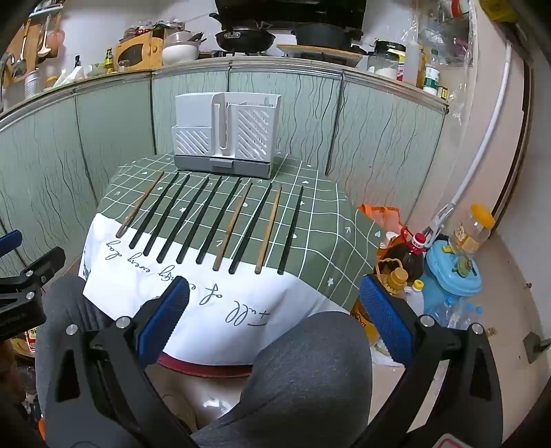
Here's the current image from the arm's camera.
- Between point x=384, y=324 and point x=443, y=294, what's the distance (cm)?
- approximately 73.2 centimetres
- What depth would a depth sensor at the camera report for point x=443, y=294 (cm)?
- approximately 52.5 centimetres
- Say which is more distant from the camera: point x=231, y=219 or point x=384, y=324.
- point x=231, y=219
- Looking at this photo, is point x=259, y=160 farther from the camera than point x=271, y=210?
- yes
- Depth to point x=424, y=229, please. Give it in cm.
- approximately 69.4 centimetres
